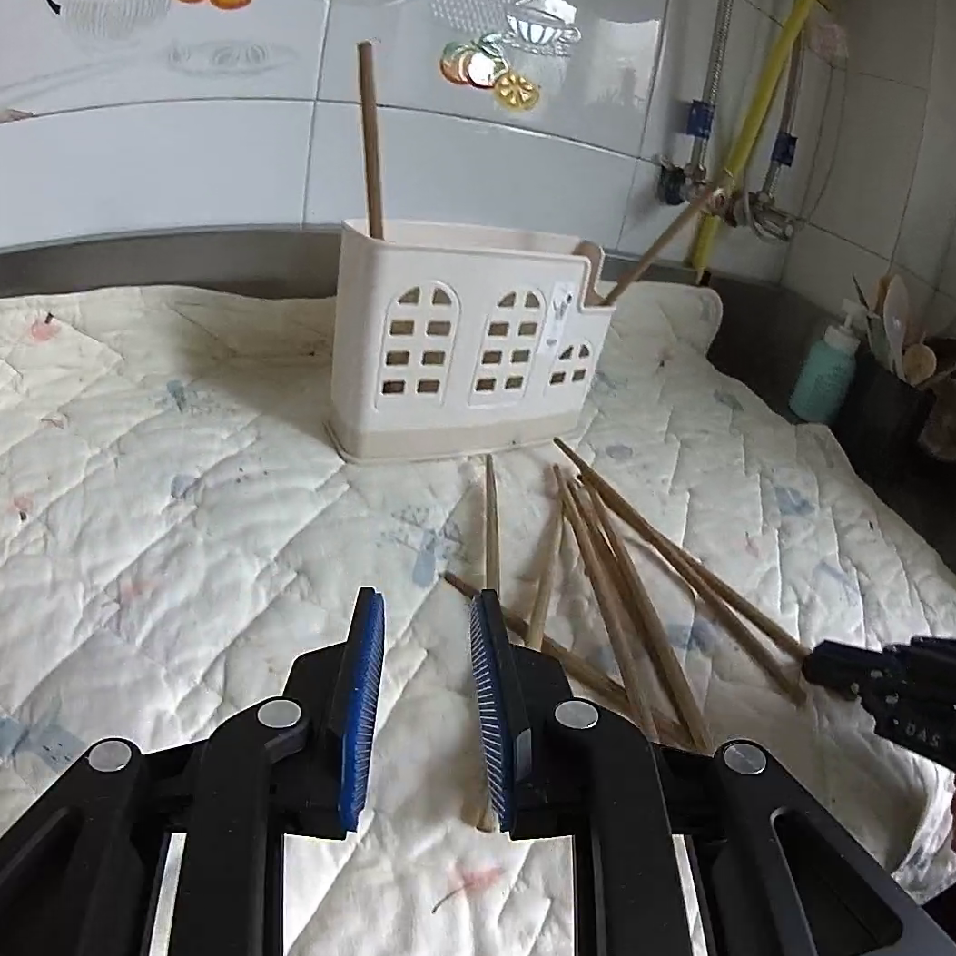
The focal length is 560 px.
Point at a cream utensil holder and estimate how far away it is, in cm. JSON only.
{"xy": [468, 350], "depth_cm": 33.4}
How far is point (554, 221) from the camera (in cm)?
50.8
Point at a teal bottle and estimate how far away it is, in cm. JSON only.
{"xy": [826, 368], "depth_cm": 53.1}
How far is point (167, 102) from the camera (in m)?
0.328
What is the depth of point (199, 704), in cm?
19.8
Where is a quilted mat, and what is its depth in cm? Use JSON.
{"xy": [131, 532], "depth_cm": 26.9}
